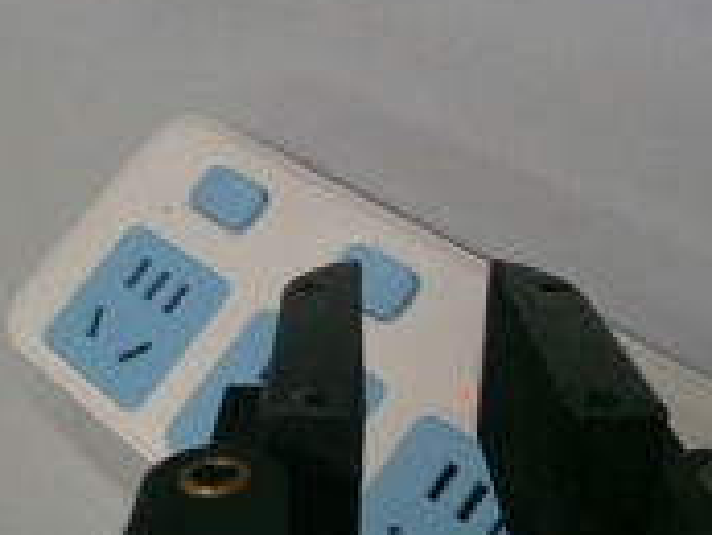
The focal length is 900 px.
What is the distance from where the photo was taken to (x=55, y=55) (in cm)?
28.5

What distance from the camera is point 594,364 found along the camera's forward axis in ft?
0.26

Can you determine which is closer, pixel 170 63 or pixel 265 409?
pixel 265 409

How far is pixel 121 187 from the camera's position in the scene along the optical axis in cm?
21.2

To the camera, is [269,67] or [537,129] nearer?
[537,129]

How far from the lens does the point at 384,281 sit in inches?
7.03

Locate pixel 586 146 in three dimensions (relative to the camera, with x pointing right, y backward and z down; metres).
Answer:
(0.055, -0.214, -0.029)

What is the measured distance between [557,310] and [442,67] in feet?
0.52

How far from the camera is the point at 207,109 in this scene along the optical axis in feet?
0.84

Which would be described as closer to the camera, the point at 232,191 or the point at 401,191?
the point at 232,191

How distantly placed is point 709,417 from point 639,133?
3.25 inches

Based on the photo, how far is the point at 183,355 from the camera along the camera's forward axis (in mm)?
185

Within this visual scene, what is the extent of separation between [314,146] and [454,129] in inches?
1.48

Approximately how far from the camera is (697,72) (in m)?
0.21

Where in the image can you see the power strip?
[228,384]

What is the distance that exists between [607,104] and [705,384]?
86 mm

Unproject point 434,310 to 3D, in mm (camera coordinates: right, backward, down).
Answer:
(15, -174, 8)

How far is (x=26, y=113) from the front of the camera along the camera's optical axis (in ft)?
0.91
